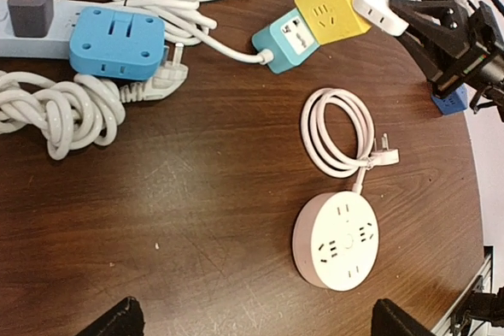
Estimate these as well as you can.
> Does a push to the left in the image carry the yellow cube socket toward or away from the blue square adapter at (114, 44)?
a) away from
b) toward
b
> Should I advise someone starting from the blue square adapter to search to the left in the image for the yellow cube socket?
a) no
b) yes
a
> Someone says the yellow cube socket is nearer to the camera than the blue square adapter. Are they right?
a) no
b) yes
a
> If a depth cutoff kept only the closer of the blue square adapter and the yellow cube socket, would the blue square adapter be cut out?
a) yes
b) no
b
